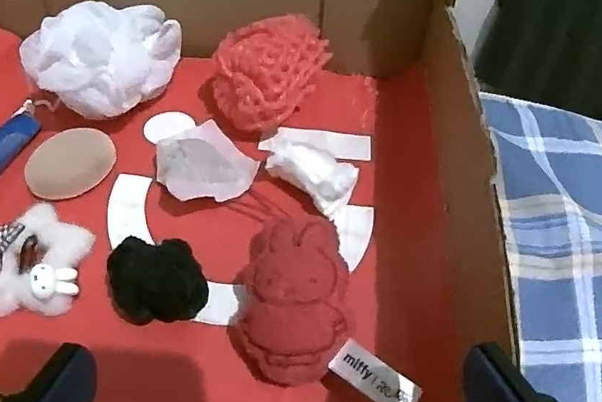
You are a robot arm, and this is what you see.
<question>Tapping the black pom-pom on its right edge sends it which way, away from the centre or toward the centre of the image?
A: toward the centre
B: away from the centre</question>
<answer>B</answer>
<question>To pass between the white fluffy star and the black pom-pom without going around either, which side of the white fluffy star should the fingers skim past, left or right?
A: right
B: left</question>
<answer>A</answer>
<question>To push the white fluffy star off the farther of the photo's left and right edges, which side of it do I poke, right or left?
A: left
B: right</question>
<answer>A</answer>
